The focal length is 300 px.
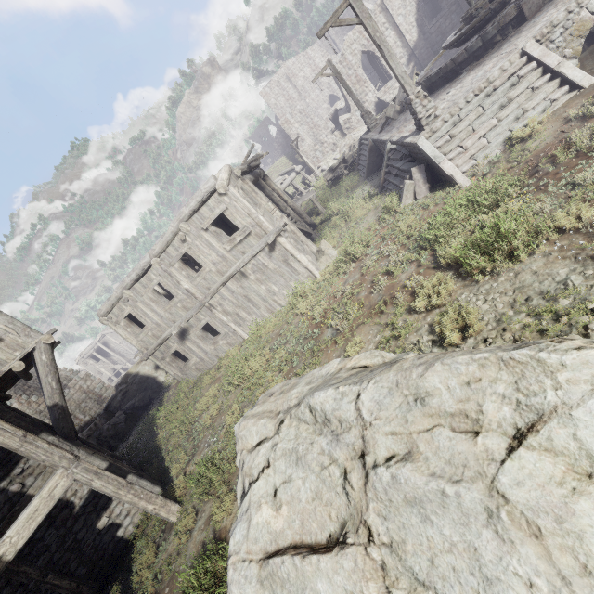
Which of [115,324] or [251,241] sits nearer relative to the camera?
[251,241]

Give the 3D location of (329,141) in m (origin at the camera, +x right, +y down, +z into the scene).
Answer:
(3.73, -17.60, 33.62)

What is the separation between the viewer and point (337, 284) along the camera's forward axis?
35.8 feet

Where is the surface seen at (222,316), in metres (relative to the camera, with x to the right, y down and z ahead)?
(-3.43, 0.87, 13.64)

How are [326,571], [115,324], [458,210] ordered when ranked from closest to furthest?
[326,571] < [458,210] < [115,324]

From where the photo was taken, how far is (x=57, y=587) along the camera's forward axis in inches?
310

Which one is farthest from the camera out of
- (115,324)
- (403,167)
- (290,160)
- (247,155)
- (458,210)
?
(290,160)

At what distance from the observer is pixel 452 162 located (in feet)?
31.7

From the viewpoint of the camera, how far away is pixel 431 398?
103 inches

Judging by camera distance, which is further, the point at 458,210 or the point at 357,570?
the point at 458,210

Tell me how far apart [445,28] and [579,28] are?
90.8ft

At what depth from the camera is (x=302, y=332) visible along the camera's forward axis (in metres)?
10.2

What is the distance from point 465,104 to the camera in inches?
379

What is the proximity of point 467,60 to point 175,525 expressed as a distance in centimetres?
1915

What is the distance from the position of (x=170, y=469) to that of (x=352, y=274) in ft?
30.6

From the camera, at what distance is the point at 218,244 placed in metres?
12.1

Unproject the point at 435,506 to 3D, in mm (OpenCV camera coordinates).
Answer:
(1048, 1581, 2244)

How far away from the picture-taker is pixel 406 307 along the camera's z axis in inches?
281

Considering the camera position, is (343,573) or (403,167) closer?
(343,573)

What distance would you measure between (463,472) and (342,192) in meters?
18.7

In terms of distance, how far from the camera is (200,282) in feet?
42.6

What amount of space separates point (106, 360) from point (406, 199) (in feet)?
177

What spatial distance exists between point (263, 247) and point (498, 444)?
1064 cm
